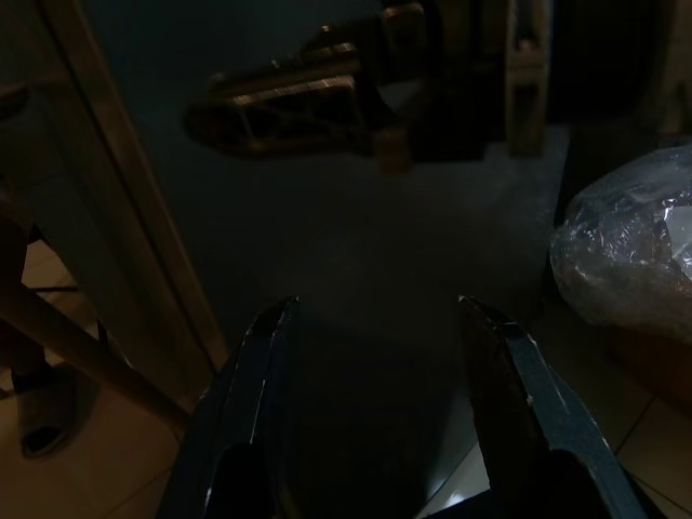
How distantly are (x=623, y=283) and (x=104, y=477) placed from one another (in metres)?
0.991

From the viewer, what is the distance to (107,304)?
31.62 inches

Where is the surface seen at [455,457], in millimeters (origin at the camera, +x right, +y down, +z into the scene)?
(195, 352, 761)

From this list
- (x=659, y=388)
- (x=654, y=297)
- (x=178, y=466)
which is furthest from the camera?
(x=659, y=388)

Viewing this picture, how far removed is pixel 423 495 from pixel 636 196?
59.8 cm

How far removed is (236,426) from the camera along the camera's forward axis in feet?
0.223

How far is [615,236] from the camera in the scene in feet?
2.006

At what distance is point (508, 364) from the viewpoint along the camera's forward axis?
79 millimetres

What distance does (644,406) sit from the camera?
82.6cm

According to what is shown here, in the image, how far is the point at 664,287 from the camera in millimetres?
566

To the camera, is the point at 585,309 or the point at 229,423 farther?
the point at 585,309

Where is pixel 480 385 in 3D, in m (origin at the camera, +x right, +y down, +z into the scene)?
(0.028, 0.026, 0.090)

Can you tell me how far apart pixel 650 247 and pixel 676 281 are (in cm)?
5.5

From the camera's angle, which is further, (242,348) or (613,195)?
(613,195)

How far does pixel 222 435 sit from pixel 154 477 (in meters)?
0.937

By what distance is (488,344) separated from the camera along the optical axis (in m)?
0.089

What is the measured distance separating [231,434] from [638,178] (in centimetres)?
78.9

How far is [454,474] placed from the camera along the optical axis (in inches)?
30.37

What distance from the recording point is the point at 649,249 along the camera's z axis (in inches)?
22.81

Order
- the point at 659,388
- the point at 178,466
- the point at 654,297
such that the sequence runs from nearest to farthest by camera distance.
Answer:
the point at 178,466 < the point at 654,297 < the point at 659,388

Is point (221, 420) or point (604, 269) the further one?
point (604, 269)

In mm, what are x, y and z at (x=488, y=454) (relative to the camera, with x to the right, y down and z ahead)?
(30, 41, 90)

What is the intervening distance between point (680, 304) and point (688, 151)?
26.5 centimetres
